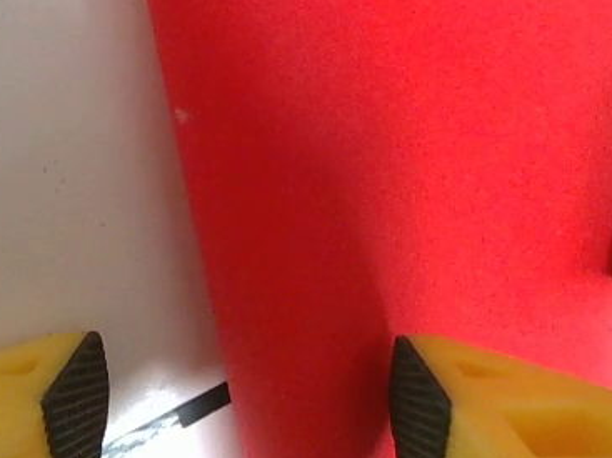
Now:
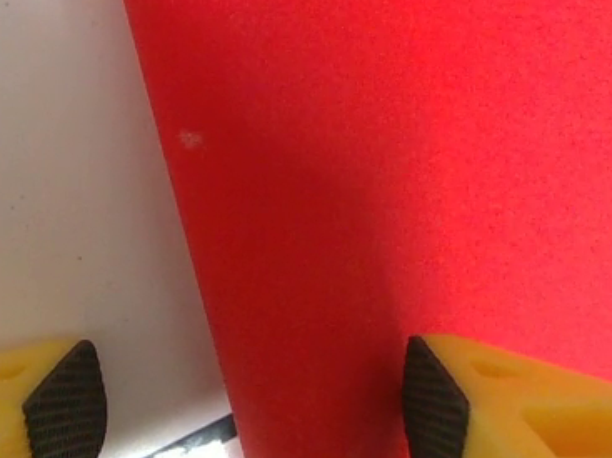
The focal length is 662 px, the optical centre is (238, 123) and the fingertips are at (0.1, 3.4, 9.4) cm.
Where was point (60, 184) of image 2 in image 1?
[78, 163]
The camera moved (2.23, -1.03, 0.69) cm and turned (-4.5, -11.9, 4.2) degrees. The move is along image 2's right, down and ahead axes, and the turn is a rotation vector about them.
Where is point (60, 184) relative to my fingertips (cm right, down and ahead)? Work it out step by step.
In image 1: (78, 163)
Lens distortion: small
Without the rotation = (78, 163) rotated by (4.5, 11.9, -4.2) degrees = (220, 117)
Parallax in x = 220 − 60 = 160 px
Pixels from centre = 220 − 238 = -18 px
Depth = (focal length × move right − pixels from centre × move ahead) ÷ parallax = (662 × 2.23 − (-18) × 0.69) ÷ 160 = (1476.26 − (-12.42)) ÷ 160 = 1488.68 ÷ 160 = 9.3 cm
Right of the camera = (x − centre x) × depth ÷ focal length = (60 − 238) × 9.3 ÷ 662 = -2.5 cm
Down from the camera = (y − centre y) × depth ÷ focal length = (184 − 123) × 9.3 ÷ 662 = 0.9 cm
Offset = (right, down, depth) − fingertips = (-2.5, 0.9, 9.3) − (0.1, 3.4, 9.4) = (-2.6, -2.5, -0.1) cm
Between the fingers? no
